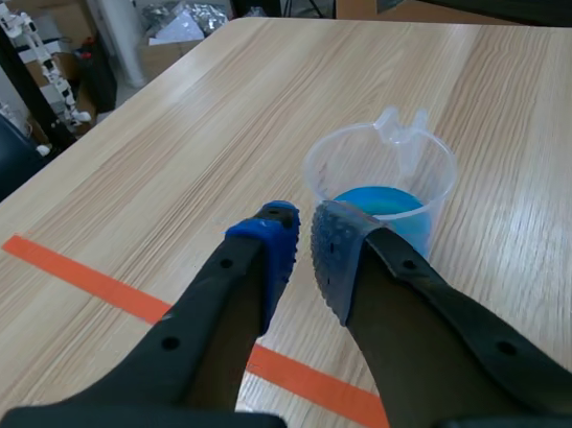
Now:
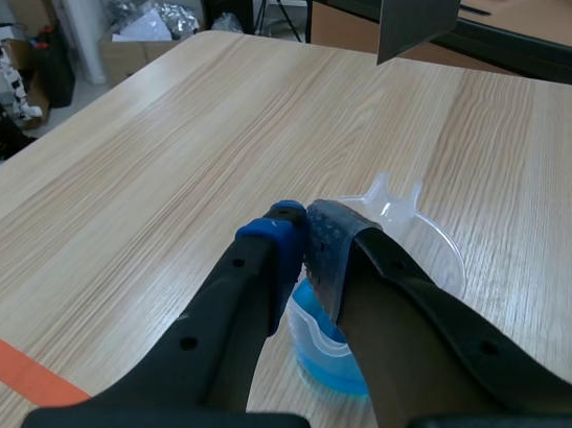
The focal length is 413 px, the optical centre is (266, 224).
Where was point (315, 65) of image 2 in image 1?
[338, 36]
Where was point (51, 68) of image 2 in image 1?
[95, 75]
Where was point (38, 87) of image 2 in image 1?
[85, 94]
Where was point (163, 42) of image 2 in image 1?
[196, 40]
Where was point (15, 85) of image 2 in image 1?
[65, 93]
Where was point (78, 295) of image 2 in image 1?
[148, 233]
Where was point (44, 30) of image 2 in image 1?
[87, 41]
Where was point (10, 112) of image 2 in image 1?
[63, 119]
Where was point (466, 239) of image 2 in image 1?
[478, 167]
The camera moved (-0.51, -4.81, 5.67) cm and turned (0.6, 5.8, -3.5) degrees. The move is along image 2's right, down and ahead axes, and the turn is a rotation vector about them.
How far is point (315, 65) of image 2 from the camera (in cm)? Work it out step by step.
In image 1: (338, 36)
Lens distortion: small
Without the rotation = (338, 36) rotated by (-0.6, -5.8, 3.5) degrees = (306, 47)
Shift in y = 47 − 65 = -18 px
Pixels from centre = 47 − 224 = -177 px
Depth = (focal length × move down − pixels from centre × move ahead) ÷ shift = (413 × (-4.81) − (-177) × 5.67) ÷ (-18) = (-1986.53 − (-1003.59)) ÷ (-18) = -982.94 ÷ (-18) = 54.6 cm
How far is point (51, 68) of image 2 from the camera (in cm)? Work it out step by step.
In image 1: (95, 75)
Lens distortion: small
Without the rotation = (95, 75) rotated by (-0.6, -5.8, 3.5) degrees = (54, 61)
Shift in y = 61 − 68 = -7 px, too small to triangulate
Estimated depth ≈ 192.2 cm
